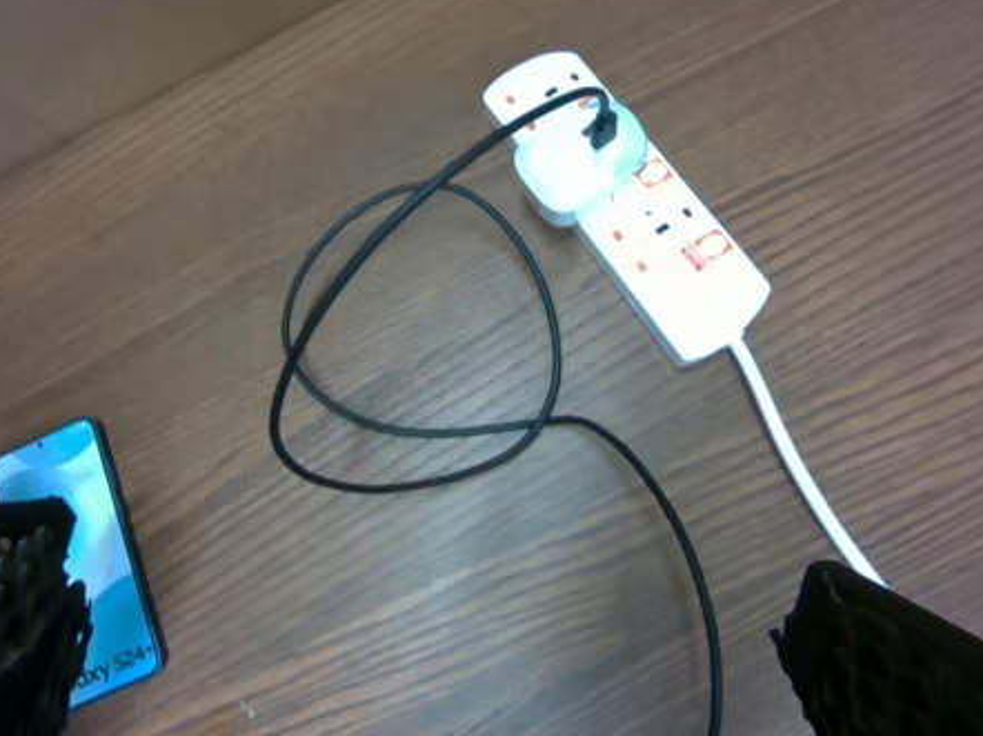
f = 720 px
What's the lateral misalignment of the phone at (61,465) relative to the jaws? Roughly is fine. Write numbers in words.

left twenty-four centimetres

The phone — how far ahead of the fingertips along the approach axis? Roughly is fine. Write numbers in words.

twenty-nine centimetres

